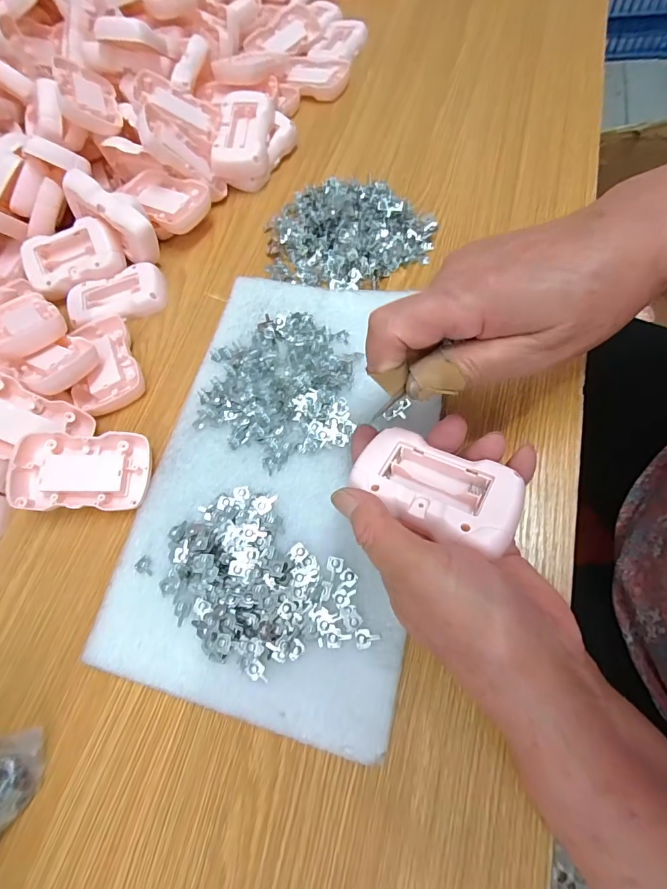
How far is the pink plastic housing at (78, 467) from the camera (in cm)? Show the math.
Edges: (6, 471), (151, 471)
Real size ≈ 10.1 cm
Apparent size = 151 - 6 = 145 px
Focal length ≈ 420 px
Depth = focal length * real size / apparent size = 420 * 10.1 / 145 = 29.3 cm
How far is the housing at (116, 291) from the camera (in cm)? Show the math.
Edges: (65, 302), (167, 287)
Real size ≈ 9.0 cm
Apparent size = sqrt((167 - 65)^2 + (302 - 287)^2) = 103 px
Depth = focal length * real size / apparent size = 420 * 9.0 / 103 = 36.7 cm
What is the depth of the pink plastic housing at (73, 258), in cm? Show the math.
Edges: (26, 278), (117, 238)
Real size ≈ 8.9 cm
Apparent size = sqrt((117 - 26)^2 + (278 - 238)^2) = 99 px
Depth = focal length * real size / apparent size = 420 * 8.9 / 99 = 37.8 cm
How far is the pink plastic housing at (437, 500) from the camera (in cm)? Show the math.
Edges: (355, 460), (519, 520)
Real size ≈ 9.0 cm
Apparent size = sqrt((519 - 355)^2 + (520 - 460)^2) = 175 px
Depth = focal length * real size / apparent size = 420 * 9.0 / 175 = 21.6 cm
